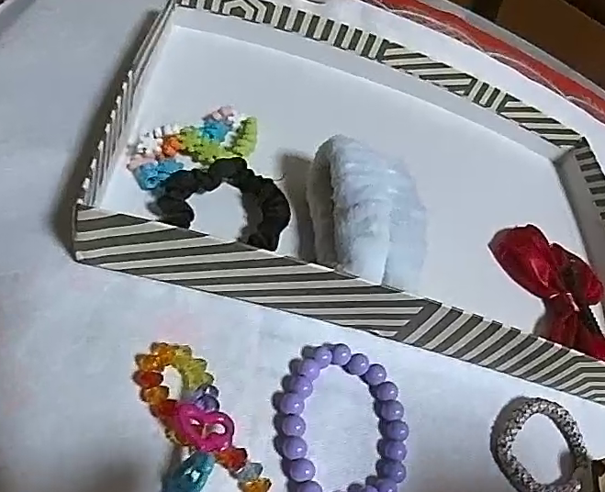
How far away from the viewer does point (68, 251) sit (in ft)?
0.755

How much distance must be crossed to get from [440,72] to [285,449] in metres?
0.303

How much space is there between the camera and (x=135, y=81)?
0.279 meters

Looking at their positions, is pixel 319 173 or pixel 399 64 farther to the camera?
pixel 399 64

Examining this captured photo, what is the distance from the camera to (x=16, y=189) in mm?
243

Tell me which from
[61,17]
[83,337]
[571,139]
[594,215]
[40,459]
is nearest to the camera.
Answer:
[40,459]

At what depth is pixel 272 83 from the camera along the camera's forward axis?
1.177ft

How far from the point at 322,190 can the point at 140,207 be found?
0.087 m

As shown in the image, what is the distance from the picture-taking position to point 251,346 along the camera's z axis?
23.1 centimetres

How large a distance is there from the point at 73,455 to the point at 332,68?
1.041 feet

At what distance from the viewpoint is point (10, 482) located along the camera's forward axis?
163 millimetres

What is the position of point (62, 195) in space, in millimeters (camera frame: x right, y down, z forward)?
(-110, -27, 249)

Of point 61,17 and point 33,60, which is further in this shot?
point 61,17

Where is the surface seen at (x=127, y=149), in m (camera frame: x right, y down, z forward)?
(-0.087, -0.052, 0.279)

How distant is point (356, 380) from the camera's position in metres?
0.239

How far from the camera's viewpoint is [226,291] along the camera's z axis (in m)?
0.238

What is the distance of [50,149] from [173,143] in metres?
0.063

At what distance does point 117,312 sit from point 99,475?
0.227 ft

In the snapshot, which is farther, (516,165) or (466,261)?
(516,165)

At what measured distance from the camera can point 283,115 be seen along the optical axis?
1.113ft

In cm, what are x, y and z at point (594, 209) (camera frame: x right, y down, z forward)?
(22.2, -3.9, 39.0)

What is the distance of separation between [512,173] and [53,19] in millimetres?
339

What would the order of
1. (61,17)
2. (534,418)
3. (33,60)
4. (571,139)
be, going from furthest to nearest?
(571,139), (61,17), (33,60), (534,418)
